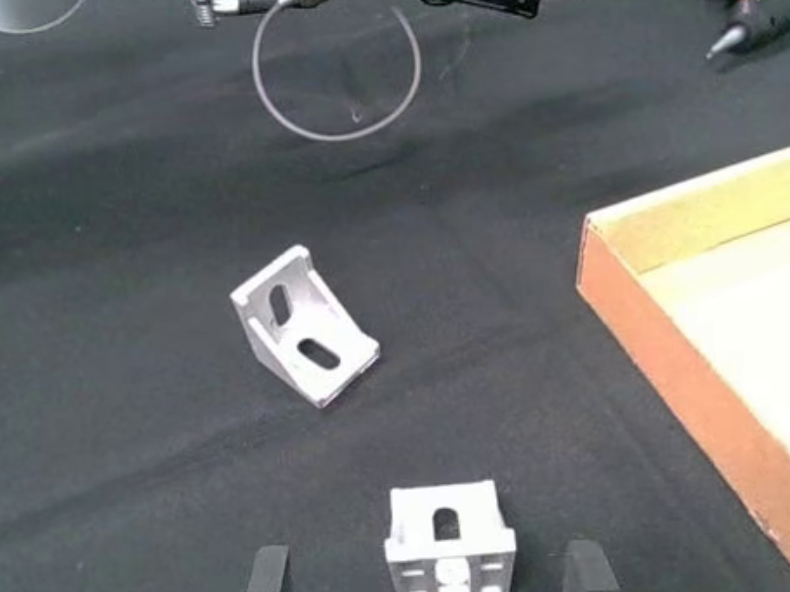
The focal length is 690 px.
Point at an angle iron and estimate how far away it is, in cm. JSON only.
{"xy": [450, 545], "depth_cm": 18.3}
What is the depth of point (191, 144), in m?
0.393
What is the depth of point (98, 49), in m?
0.479
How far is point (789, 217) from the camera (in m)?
0.304
